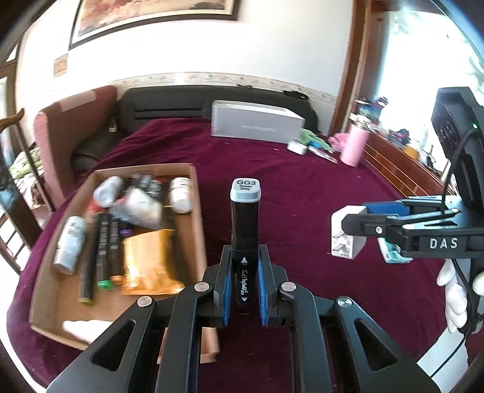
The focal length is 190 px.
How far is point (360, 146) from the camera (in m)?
0.51
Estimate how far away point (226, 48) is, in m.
1.23
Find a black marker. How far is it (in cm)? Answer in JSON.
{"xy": [246, 190], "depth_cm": 8.9}
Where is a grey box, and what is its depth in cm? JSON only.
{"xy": [234, 119], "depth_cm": 51.4}
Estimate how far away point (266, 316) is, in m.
0.06
